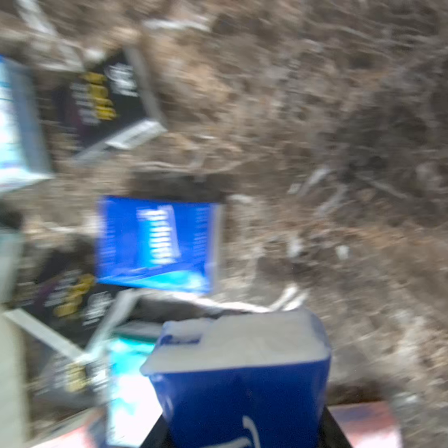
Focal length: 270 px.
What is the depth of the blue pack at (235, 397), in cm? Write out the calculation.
Real size ≈ 3.9 cm
Edge pixels: (157, 397), (325, 397)
Apparent size = 325 − 157 = 168 px
Distance from the camera = focal length × real size / apparent size = 270 × 3.9 / 168 = 6.3 cm
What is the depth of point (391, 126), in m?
0.166
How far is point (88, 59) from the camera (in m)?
0.189
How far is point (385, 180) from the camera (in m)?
0.170
